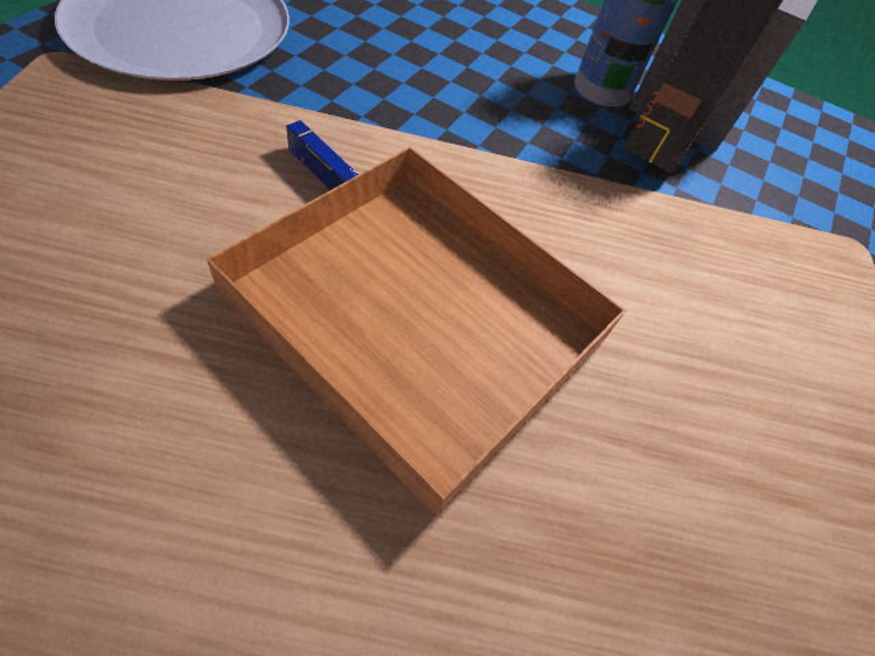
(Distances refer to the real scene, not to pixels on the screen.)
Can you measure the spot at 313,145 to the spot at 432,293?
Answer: About 5.2 inches.
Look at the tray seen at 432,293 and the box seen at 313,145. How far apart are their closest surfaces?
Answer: About 0.2 inches.
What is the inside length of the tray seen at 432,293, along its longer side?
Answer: About 6.9 inches.
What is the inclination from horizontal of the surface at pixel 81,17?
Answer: About 16 deg.
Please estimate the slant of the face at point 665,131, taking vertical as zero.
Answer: About 22 deg.
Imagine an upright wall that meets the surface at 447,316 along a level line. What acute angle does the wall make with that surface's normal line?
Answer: About 0 deg.
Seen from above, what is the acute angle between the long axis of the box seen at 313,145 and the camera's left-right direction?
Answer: About 48 deg.
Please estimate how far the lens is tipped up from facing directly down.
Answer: About 34 deg.
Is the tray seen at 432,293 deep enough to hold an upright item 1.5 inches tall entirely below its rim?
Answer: Nope.
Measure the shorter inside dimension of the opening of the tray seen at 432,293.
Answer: About 5.9 inches.
